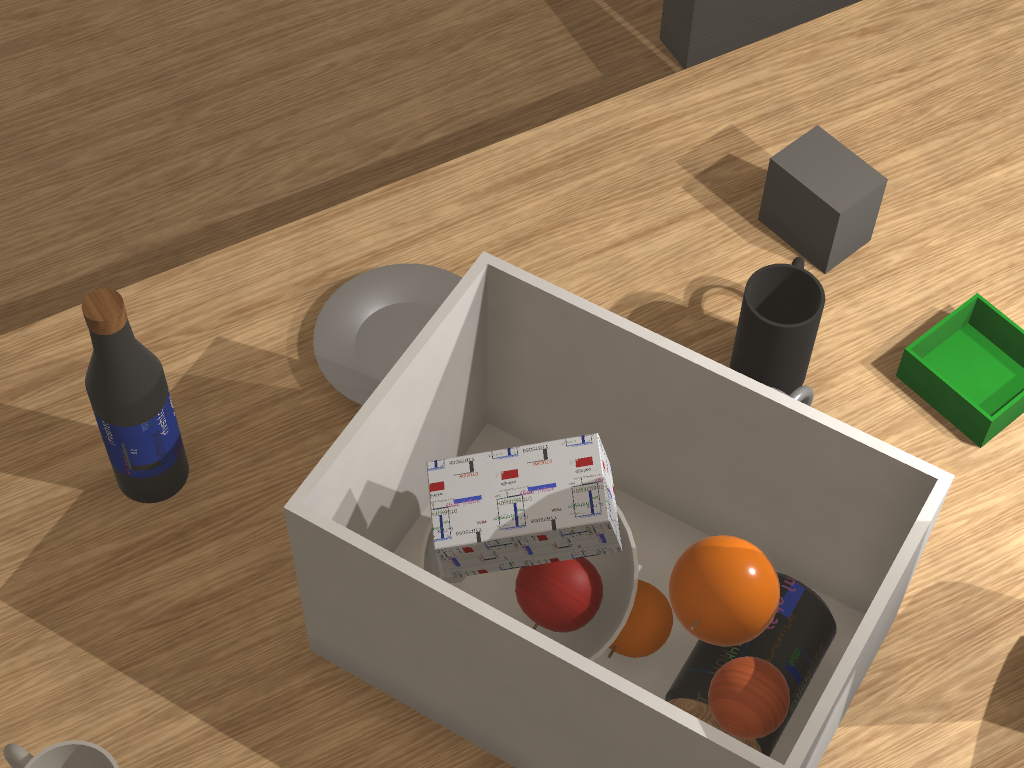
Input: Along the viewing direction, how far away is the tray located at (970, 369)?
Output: 1.52 m.
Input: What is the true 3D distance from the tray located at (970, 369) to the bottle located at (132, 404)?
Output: 0.71 m.
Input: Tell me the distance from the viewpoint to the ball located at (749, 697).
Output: 1.19 m.
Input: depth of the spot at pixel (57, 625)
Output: 1.38 m.
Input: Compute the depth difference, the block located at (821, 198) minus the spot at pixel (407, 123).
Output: -1.13 m.
